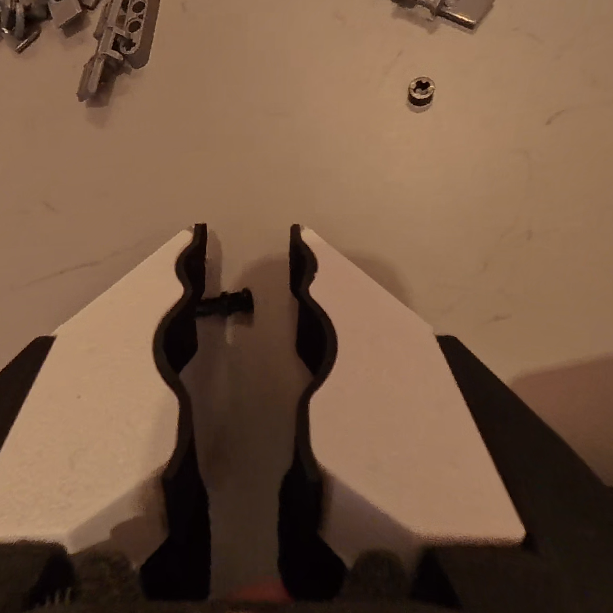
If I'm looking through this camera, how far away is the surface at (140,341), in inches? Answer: Looks like 3.5 inches.
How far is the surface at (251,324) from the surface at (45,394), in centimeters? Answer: It's about 8.0 centimeters.
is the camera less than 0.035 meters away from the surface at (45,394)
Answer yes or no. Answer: no
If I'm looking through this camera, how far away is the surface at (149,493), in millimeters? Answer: Estimated at 67 millimeters.
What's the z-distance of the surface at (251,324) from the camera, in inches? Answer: 6.0 inches from the camera.
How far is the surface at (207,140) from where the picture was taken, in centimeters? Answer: Roughly 16.8 centimeters from the viewpoint.
